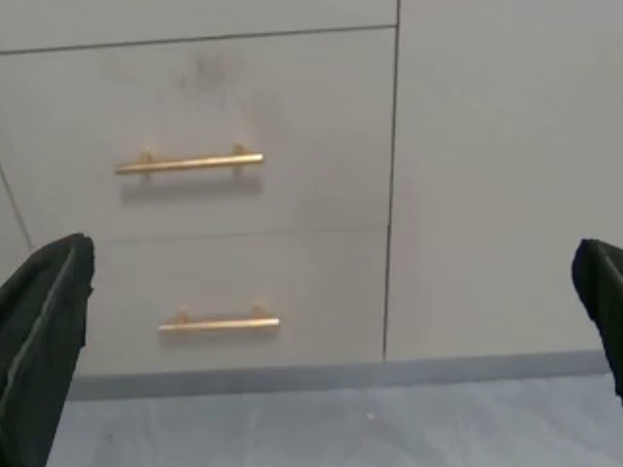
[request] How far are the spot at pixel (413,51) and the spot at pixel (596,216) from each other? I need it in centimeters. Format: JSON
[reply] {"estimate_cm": 34.9}
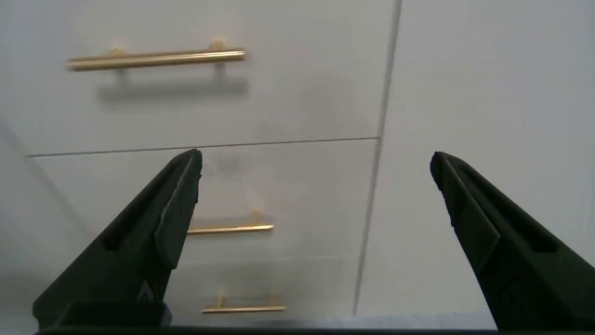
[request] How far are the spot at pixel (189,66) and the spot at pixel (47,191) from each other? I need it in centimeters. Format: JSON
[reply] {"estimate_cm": 26.6}
